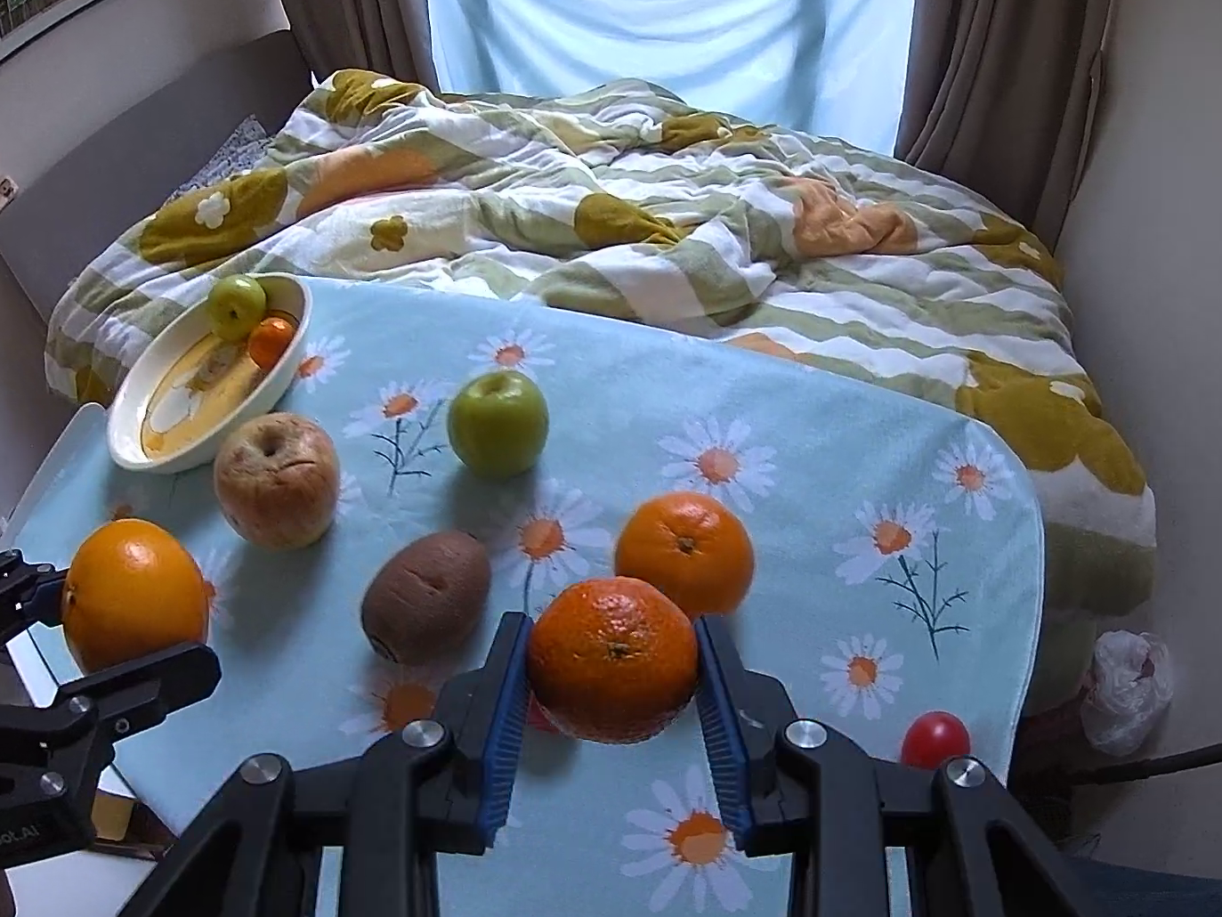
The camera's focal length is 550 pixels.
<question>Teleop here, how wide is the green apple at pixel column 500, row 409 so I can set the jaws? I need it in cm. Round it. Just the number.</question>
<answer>5</answer>
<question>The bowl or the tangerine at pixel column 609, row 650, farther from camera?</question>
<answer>bowl</answer>
